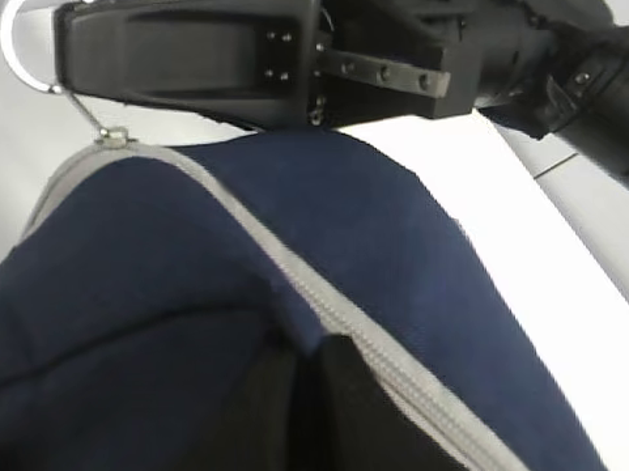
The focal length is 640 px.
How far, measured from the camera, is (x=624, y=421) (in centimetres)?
62.1

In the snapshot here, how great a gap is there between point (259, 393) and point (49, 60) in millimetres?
368

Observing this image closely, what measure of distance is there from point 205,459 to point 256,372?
2.5cm

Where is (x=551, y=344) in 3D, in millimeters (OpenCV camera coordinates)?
(219, 101, 604)

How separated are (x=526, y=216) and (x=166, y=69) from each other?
0.59 m

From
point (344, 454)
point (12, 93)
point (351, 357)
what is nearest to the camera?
point (344, 454)

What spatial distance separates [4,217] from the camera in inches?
13.04

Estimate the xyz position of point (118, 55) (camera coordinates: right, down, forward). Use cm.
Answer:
(-5.0, -4.6, 16.4)

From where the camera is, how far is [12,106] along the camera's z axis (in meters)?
0.36

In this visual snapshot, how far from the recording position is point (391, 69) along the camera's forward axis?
0.615 ft

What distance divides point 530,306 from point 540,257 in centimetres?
8.0

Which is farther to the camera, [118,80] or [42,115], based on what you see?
[42,115]

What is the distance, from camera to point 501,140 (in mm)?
746

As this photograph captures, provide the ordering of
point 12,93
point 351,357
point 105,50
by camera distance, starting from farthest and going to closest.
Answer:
point 12,93
point 105,50
point 351,357

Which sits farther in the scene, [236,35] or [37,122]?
[37,122]

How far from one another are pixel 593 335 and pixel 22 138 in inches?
22.09

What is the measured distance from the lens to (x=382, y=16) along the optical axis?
7.30 inches

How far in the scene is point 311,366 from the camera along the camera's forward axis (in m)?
0.11

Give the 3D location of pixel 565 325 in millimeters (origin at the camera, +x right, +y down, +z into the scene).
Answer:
(245, 88, 638)

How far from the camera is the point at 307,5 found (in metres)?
0.18

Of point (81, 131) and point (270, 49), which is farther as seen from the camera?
point (81, 131)

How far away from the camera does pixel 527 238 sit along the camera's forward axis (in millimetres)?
674
